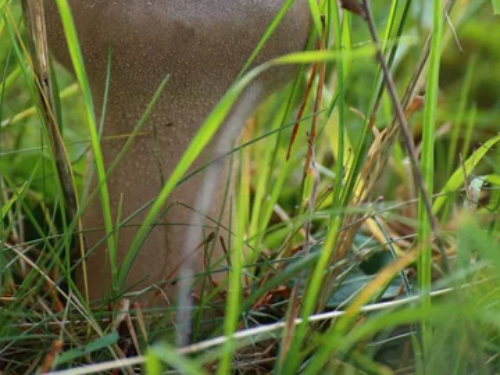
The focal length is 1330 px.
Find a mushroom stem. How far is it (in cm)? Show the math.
Position in the image: (171, 220)
Endpoints: (160, 97), (161, 302)
Span in the image = √((161 - 160)² + (302 - 97)²) = 205 px
Physical span ≈ 5.8 cm
Distance = focal length × physical span / span in the image = 1330 × 5.8 / 205 = 37.6 cm
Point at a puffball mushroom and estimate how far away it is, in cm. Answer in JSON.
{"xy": [172, 42], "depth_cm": 34.5}
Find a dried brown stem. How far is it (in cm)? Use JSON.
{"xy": [39, 34], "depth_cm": 33.7}
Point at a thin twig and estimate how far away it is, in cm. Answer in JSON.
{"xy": [218, 340], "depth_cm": 29.6}
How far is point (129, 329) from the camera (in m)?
0.328
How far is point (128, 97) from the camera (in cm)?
36.7
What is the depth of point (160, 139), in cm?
37.7
